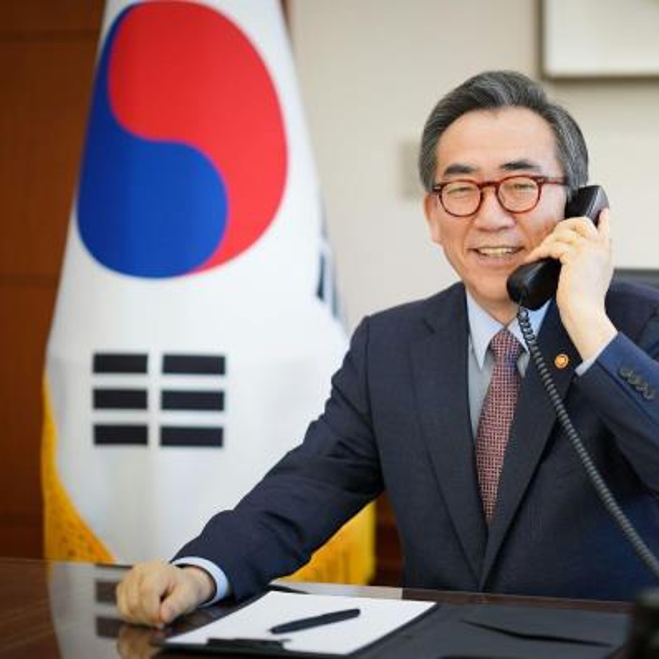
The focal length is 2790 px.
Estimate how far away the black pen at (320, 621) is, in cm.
241.4
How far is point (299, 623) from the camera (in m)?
2.421
